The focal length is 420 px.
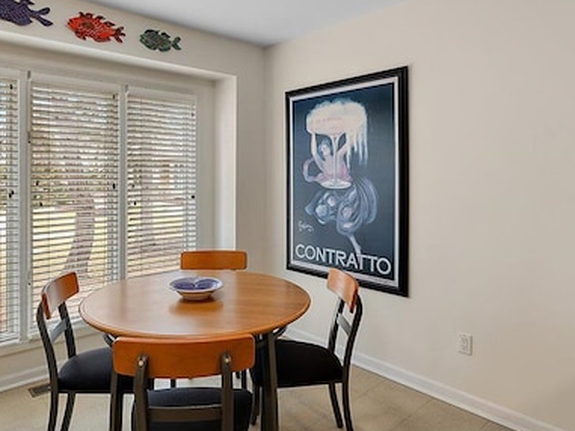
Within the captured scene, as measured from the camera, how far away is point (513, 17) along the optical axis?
2.36 metres

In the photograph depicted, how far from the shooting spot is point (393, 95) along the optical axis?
2.88 metres

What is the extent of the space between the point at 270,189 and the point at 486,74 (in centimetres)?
191

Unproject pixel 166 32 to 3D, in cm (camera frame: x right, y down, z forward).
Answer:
(-92, -139, 302)

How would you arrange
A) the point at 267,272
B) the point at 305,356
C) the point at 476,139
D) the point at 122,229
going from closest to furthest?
1. the point at 305,356
2. the point at 476,139
3. the point at 122,229
4. the point at 267,272

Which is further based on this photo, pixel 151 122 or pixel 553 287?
pixel 151 122

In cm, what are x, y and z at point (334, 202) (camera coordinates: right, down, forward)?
(34, -11, 327)

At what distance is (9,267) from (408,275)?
8.64 feet

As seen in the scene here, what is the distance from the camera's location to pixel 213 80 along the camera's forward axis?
3695 millimetres

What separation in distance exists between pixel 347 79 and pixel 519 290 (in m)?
1.74

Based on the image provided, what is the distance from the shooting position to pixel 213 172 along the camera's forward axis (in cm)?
380

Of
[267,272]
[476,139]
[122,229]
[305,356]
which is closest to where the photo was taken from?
[305,356]

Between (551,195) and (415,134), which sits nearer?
(551,195)

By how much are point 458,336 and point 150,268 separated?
2289mm

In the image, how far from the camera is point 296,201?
3.55 m

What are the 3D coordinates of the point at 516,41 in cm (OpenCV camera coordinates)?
(124, -96, 237)

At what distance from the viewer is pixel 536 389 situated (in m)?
2.45

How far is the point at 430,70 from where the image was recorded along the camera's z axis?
271 centimetres

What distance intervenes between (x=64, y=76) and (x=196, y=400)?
2.37m

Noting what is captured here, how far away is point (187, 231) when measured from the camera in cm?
368

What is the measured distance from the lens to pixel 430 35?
269 centimetres

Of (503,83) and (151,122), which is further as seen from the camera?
(151,122)

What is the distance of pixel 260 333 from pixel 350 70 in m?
2.18
